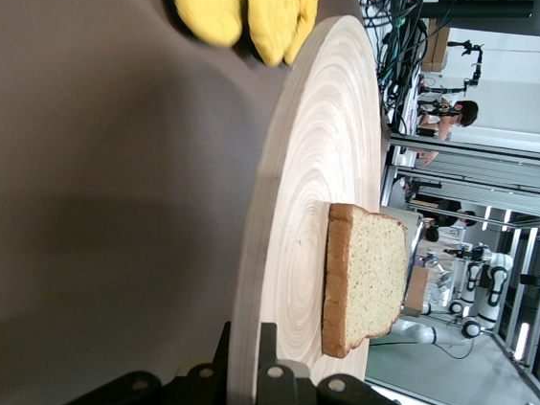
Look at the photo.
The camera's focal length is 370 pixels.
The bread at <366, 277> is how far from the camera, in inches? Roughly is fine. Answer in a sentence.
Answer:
The camera is separated from the bread at <366, 277> by 11 inches.
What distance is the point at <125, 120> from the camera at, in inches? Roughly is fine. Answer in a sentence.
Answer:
The distance from the camera to the point at <125, 120> is 9 inches.
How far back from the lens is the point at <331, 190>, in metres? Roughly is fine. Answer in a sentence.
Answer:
From where the picture was taken, the point at <331, 190> is about 0.27 metres away.
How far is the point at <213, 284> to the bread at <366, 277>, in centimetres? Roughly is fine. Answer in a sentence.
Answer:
In the real scene, the point at <213, 284> and the bread at <366, 277> are separated by 15 centimetres, point to point.
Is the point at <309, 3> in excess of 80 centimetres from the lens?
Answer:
No.
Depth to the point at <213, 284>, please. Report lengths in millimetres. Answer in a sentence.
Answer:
Looking through the camera, the point at <213, 284> is about 359 millimetres away.
